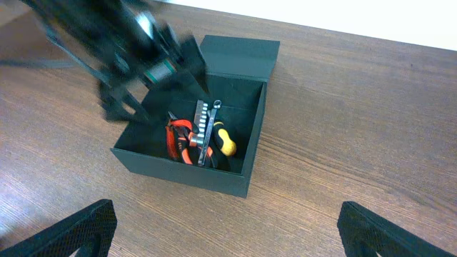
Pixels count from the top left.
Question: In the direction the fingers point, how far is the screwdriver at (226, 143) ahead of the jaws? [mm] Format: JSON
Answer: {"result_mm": 268}

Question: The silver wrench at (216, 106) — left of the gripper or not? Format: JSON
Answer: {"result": true}

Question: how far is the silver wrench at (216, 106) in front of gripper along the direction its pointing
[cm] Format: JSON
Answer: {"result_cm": 35.0}

